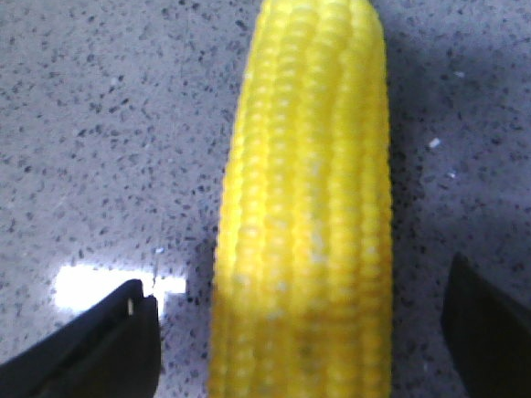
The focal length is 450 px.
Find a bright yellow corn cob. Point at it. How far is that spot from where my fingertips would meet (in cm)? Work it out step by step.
Where the fingertips would meet: at (301, 308), depth ≈ 11.7 cm
Bright yellow corn cob: at (302, 318), depth ≈ 10.5 cm
Ahead = object depth - fingertip depth = 10.5 - 11.7 = -1.2 cm
Right of the fingertips ≈ 0.0 cm
Down from the fingertips ≈ -0.1 cm
Total distance = sqrt(ahead^2 + right^2 + down^2) = sqrt((-1.2)^2 + 0.0^2 + (-0.1)^2) = 1.2 cm
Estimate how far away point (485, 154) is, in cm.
15.4
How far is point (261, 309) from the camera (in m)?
0.11
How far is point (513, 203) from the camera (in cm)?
15.3
